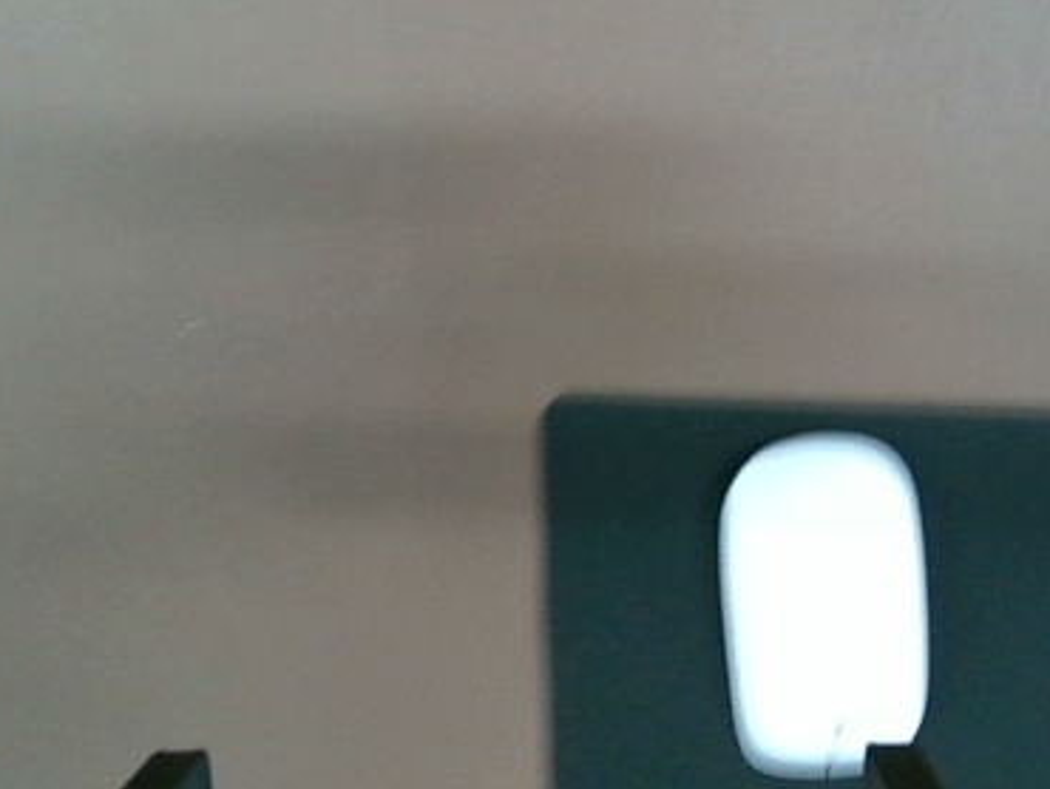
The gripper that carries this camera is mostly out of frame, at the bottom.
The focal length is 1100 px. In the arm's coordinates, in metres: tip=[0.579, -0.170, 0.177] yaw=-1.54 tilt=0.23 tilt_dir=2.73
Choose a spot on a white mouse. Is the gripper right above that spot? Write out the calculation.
White mouse: at (821, 557)
Going straight down, the gripper lands at: (637, 378)
Gap right in the image ≈ 0.055 m
Gap up in the image ≈ -0.050 m
Image right, in the arm's axes = (cos(yaw), sin(yaw)) = (cos(-1.54), sin(-1.54)) = (0.031, -1.000)
Image up, in the arm's axes = (-sin(yaw), cos(yaw)) = (1.000, 0.031)
Move = gap right × image right + gap up × image up = 0.055 × (0.031, -1.000) + (-0.050) × (1.000, 0.031) = (-0.048, -0.057) m
Target = tip + move = (0.579, -0.170) + (-0.048, -0.057) = (0.531, -0.227) m
Length of the move = √((-0.048)² + (-0.057)²) = 0.075 m
Lined up (within 0.02 m)? 0.075 ≥ 0.02, so no
